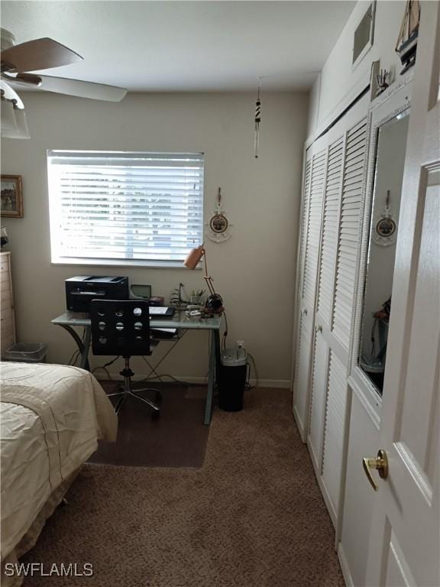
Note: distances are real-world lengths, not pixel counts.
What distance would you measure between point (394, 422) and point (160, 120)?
10.3ft

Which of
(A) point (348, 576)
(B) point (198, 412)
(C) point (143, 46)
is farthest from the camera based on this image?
(B) point (198, 412)

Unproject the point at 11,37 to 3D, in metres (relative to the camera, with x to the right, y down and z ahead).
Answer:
(-0.92, -1.13, 1.69)

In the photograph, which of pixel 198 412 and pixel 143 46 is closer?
pixel 143 46

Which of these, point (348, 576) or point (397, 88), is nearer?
point (397, 88)

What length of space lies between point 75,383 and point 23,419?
0.43 m

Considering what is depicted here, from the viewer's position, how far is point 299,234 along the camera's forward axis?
3.28 metres

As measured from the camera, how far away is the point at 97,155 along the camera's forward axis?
3.43 metres

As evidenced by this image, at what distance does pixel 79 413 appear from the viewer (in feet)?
6.48

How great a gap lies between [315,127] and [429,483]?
103 inches

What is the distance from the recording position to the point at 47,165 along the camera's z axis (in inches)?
135

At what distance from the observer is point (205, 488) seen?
2209 mm

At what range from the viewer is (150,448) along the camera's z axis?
8.52 ft

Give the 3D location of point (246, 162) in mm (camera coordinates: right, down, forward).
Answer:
(226, -1124, 3279)

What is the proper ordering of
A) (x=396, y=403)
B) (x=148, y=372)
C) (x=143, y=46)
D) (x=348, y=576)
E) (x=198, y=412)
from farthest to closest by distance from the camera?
1. (x=148, y=372)
2. (x=198, y=412)
3. (x=143, y=46)
4. (x=348, y=576)
5. (x=396, y=403)

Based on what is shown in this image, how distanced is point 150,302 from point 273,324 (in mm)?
1131

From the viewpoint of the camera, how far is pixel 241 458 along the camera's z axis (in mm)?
2498

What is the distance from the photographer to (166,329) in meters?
3.03

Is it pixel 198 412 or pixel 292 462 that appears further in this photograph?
pixel 198 412

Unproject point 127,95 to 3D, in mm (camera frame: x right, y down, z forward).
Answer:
(-781, -1676, 3244)

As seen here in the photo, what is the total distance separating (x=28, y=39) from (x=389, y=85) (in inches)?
79.9

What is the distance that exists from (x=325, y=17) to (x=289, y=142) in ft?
4.31

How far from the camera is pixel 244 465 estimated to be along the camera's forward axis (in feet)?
7.94
